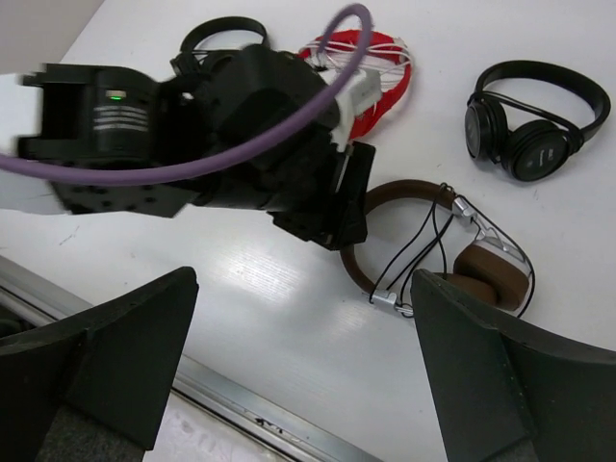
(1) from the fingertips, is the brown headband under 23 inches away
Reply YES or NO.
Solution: YES.
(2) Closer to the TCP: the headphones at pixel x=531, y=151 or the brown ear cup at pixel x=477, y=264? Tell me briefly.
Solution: Nearer: the brown ear cup
